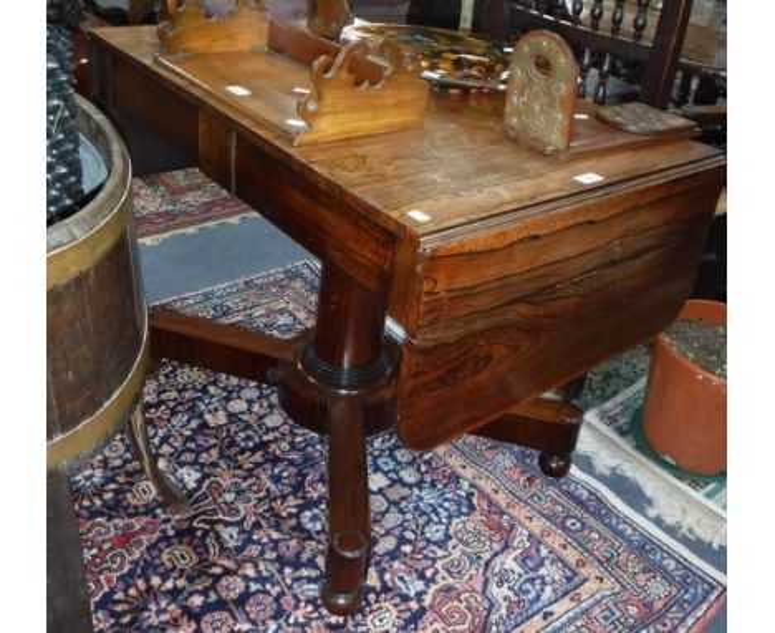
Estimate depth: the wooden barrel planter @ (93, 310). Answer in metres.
around 1.305 m
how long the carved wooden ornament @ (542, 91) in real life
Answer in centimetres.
around 15.0 cm
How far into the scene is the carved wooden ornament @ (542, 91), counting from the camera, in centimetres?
around 150.9 cm
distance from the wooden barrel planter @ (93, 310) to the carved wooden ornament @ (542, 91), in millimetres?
around 617 mm
